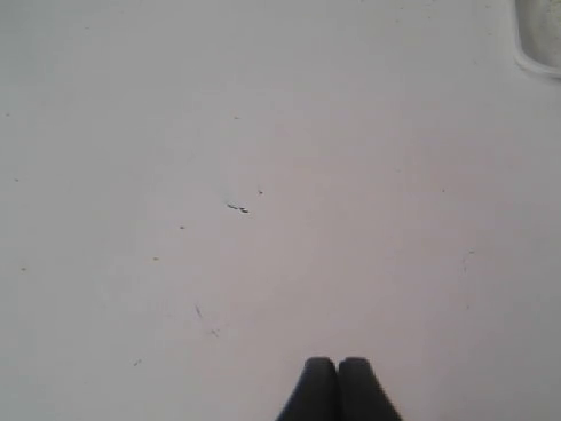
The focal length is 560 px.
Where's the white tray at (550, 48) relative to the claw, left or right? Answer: It's right for the white tray at (550, 48).
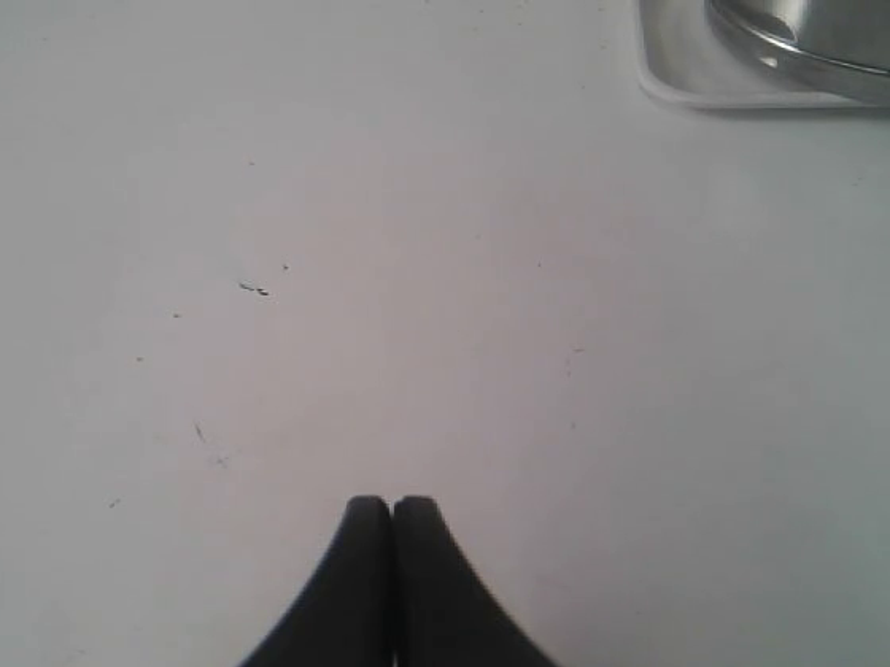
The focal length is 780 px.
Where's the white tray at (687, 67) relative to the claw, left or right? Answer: It's right for the white tray at (687, 67).
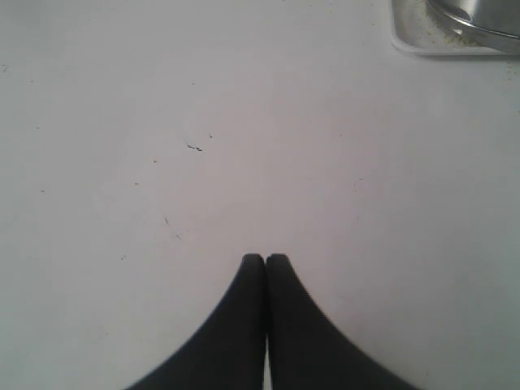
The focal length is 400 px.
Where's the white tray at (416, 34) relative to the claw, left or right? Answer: It's right for the white tray at (416, 34).
